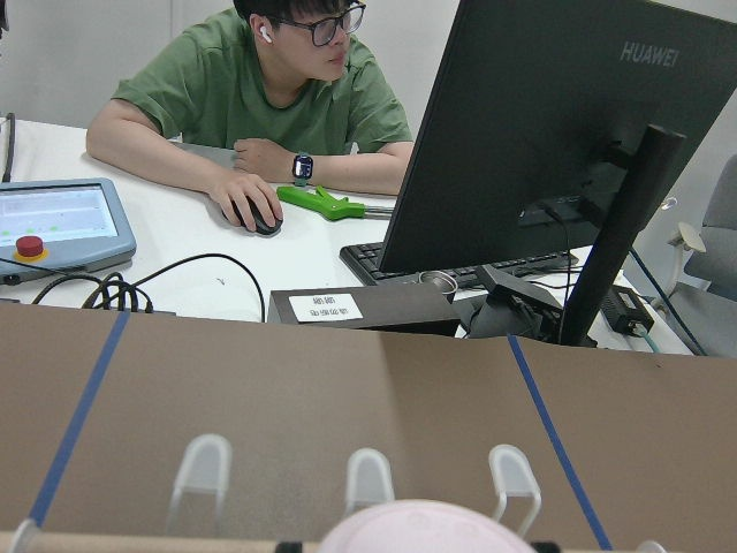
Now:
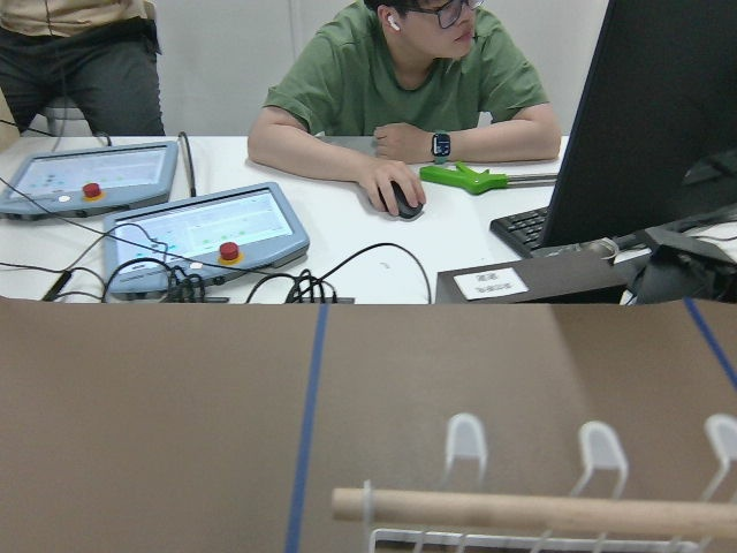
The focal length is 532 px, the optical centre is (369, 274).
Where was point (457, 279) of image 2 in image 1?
[292, 300]
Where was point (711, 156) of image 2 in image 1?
[544, 200]
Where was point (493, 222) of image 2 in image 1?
[344, 249]
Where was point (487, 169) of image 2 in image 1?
[346, 197]
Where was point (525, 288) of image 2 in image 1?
[361, 315]
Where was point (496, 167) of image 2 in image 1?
[356, 197]
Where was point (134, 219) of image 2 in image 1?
out of view
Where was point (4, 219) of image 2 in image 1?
out of view
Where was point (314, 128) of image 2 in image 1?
[168, 131]
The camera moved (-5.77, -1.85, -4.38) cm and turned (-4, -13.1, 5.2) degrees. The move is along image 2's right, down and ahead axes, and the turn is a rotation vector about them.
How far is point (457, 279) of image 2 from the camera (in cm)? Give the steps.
Same point in image 1: (292, 300)
Lens distortion: small
Without the rotation = (292, 300) rotated by (4, 13.1, -5.2) degrees = (415, 264)
Disparity in x = 415 - 457 = -42 px
Pixels from centre = 415 - 369 = 46 px
Depth = (focal length · move right - pixels from centre · move ahead) / disparity = (532 · (-5.77) - 46 · (-4.38)) / (-42) = (-3069.64 - (-201.48)) / (-42) = -2868.16 / (-42) = 68.3 cm
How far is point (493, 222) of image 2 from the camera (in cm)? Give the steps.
Same point in image 1: (344, 249)
Lens distortion: small
Without the rotation = (344, 249) rotated by (4, 13.1, -5.2) degrees = (463, 208)
Disparity in x = 463 - 493 = -30 px
Pixels from centre = 463 - 369 = 94 px
Depth = (focal length · move right - pixels from centre · move ahead) / disparity = (532 · (-5.77) - 94 · (-4.38)) / (-30) = (-3069.64 - (-411.72)) / (-30) = -2657.92 / (-30) = 88.6 cm
